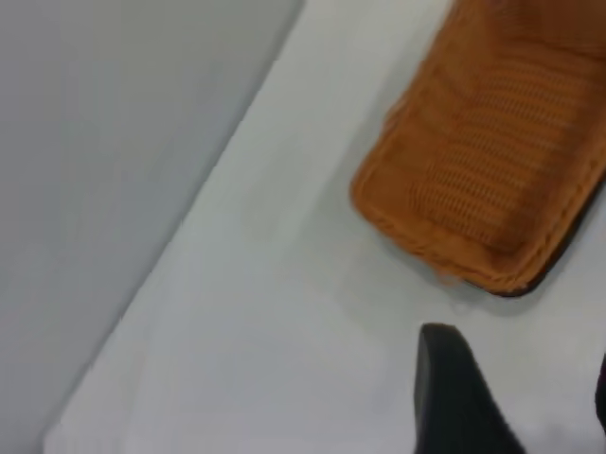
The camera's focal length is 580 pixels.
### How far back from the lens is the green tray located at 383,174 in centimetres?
I can't find the green tray in this picture.

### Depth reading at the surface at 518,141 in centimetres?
The image puts the surface at 518,141 at a depth of 57.6 centimeters.

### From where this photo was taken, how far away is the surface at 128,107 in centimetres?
From the viewpoint of this photo, the surface at 128,107 is 69.6 centimeters away.

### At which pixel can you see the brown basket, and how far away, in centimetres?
484,161, 58.4 centimeters

